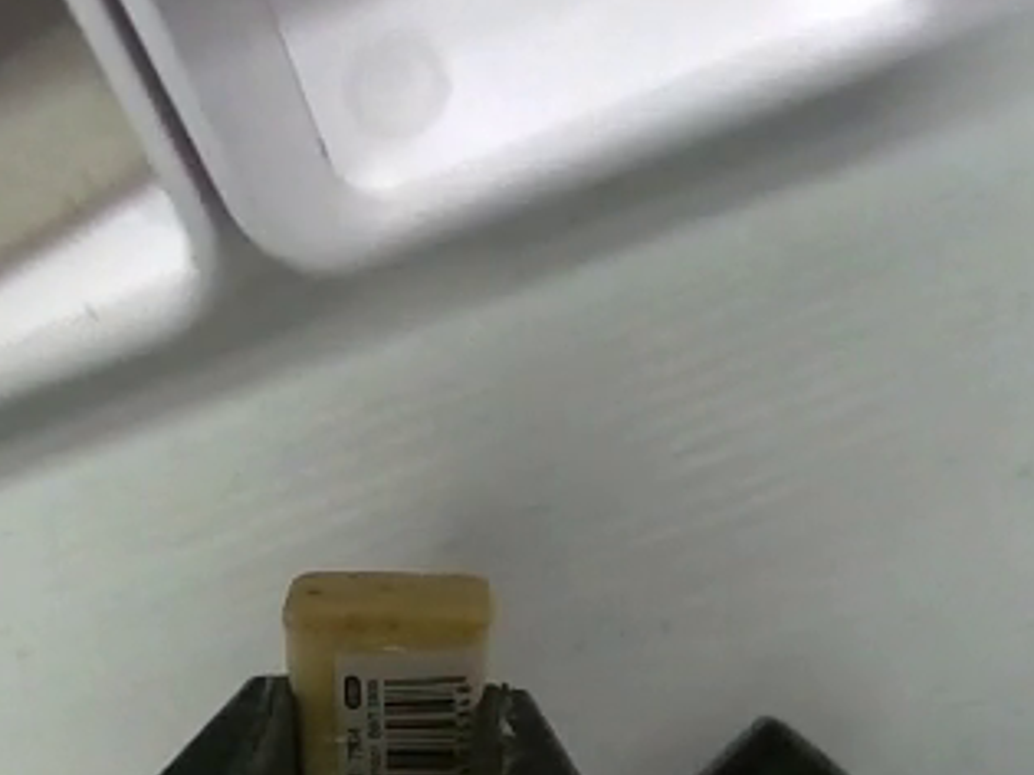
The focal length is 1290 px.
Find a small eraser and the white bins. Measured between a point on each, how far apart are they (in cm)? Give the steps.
Small eraser: at (392, 704), depth ≈ 13.3 cm
White bins: at (471, 159), depth ≈ 18.2 cm
Difference in the image plane ≈ 7.2 cm
Depth difference = 18.2 - 13.3 = 4.9 cm
Straight-line distance = √(difference in the image plane² + depth difference²) = √(7.2² + 4.9²) = 8.7 cm
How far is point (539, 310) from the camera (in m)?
0.192
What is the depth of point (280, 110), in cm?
16.6
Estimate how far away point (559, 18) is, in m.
0.176
